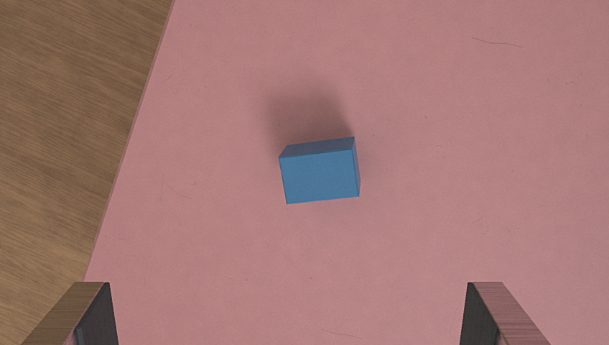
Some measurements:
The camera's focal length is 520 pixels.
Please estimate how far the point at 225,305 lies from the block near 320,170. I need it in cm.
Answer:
roughly 9cm
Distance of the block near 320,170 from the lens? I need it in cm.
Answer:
roughly 21cm
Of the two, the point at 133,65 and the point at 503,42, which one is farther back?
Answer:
the point at 133,65
